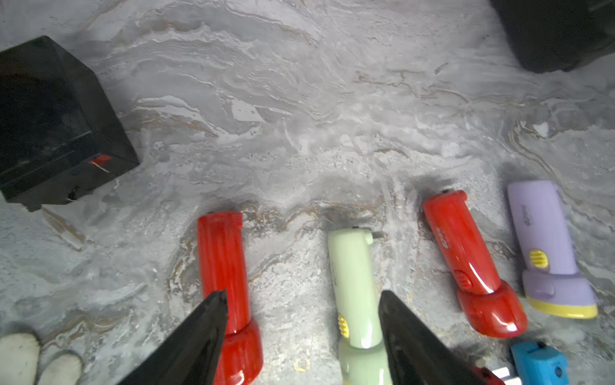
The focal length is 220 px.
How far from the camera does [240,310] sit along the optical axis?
0.566ft

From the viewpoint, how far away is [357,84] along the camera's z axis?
239 millimetres

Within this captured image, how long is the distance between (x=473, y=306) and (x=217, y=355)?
227 mm

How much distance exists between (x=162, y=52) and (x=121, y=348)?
10.15 inches

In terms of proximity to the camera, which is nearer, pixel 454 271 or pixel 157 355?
pixel 157 355

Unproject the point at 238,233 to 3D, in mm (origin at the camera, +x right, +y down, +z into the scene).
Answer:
(-56, 41, 185)

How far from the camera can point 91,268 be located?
190 millimetres

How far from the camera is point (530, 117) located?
0.853 ft

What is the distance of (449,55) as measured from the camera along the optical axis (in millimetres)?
257

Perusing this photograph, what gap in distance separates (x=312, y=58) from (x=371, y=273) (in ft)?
0.701

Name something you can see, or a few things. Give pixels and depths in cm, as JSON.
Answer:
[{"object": "small black box", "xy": [56, 126], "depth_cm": 15.5}, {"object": "green flashlight", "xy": [352, 283], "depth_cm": 18.4}, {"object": "red flashlight", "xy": [222, 253], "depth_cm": 17.5}, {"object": "purple flashlight", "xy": [542, 239], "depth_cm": 21.7}]

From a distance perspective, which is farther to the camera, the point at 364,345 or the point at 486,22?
the point at 486,22

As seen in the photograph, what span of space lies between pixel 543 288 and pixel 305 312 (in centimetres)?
23.8

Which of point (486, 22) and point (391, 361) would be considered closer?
point (391, 361)

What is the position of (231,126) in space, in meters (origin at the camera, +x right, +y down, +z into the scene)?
(-0.072, -0.052, 0.217)

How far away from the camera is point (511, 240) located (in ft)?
0.797

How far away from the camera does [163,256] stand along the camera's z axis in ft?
0.646

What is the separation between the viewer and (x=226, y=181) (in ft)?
0.691
